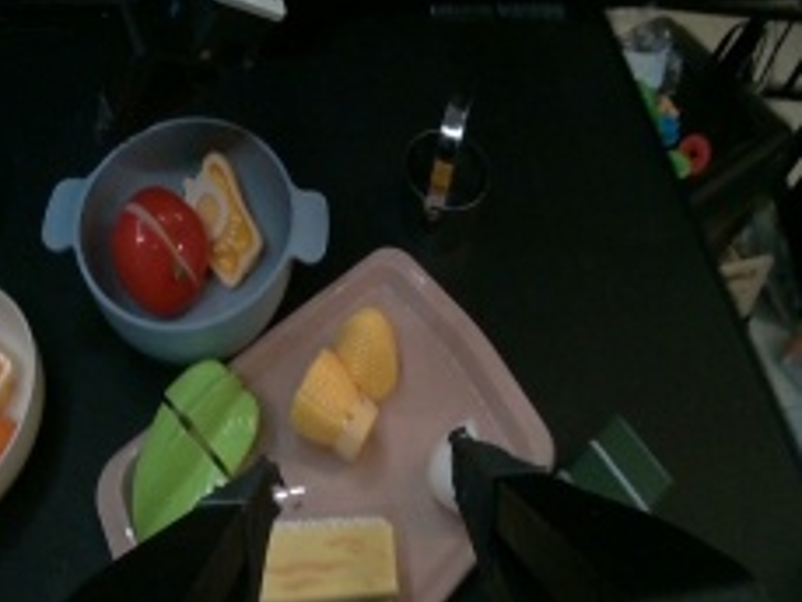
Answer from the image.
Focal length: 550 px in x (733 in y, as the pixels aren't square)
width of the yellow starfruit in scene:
43 millimeters
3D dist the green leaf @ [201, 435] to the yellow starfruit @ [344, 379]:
83 millimeters
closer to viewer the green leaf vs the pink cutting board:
the green leaf
